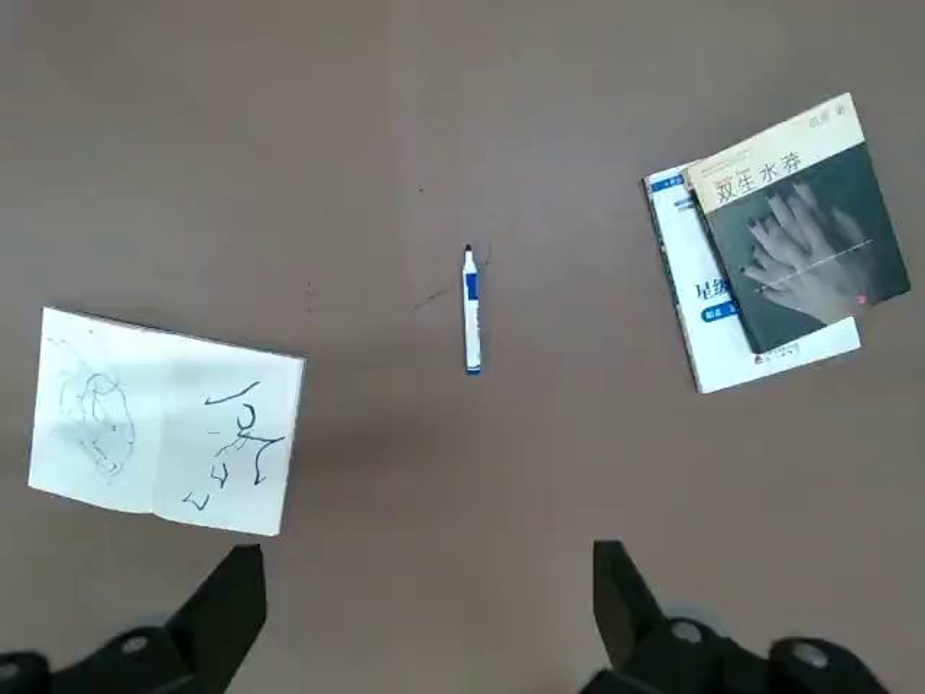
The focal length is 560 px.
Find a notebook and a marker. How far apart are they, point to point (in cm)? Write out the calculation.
Notebook: at (165, 420), depth ≈ 61.9 cm
Marker: at (471, 311), depth ≈ 59.4 cm
Difference across the image ≈ 36.0 cm
Depth difference = 61.9 - 59.4 = 2.5 cm
Distance = √(difference across the image² + depth difference²) = √(36.0² + 2.5²) = 36.1 cm
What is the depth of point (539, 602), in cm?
65.5
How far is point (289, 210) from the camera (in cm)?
59.2
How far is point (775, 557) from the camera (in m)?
0.639
